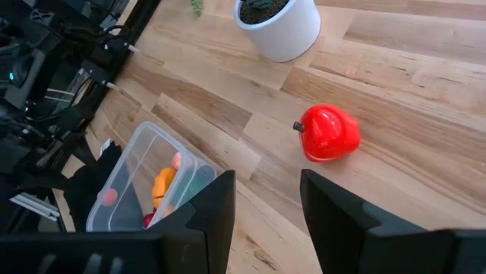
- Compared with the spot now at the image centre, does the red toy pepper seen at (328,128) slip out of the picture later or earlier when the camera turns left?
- Earlier.
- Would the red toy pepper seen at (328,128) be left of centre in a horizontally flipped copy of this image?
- Yes.
